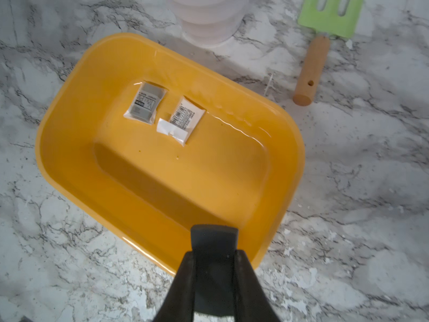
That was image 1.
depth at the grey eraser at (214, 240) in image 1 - 9.1 centimeters.
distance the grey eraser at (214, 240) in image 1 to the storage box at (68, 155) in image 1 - 19.8 centimeters.
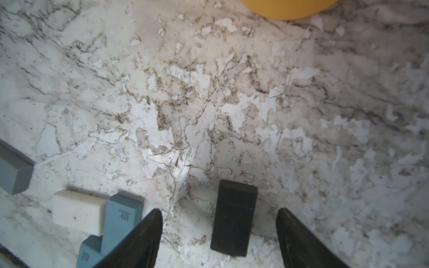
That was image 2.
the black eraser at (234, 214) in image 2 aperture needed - 2.4 centimeters.
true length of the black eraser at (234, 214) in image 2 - 4.6 centimeters.
